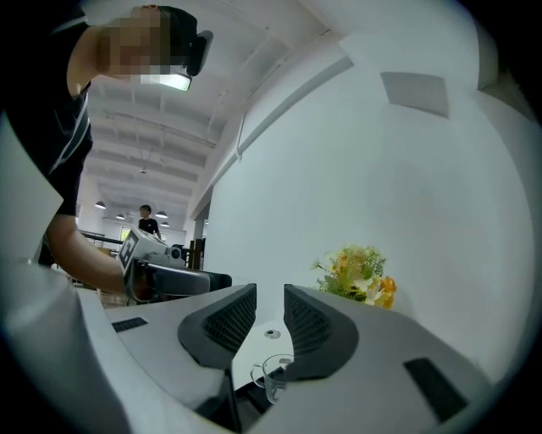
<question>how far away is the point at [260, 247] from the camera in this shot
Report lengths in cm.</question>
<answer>I'd say 74.7 cm.</answer>
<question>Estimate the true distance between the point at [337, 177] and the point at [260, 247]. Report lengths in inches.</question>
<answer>Approximately 21.6 in.</answer>
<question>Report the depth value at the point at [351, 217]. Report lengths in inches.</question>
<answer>Around 15.9 in.</answer>
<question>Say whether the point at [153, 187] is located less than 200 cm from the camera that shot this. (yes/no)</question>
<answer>No.</answer>
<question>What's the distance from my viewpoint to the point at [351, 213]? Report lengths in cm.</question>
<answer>Around 40.7 cm.</answer>
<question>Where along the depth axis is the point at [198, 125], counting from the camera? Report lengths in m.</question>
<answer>The camera is 2.061 m from the point at [198, 125].</answer>
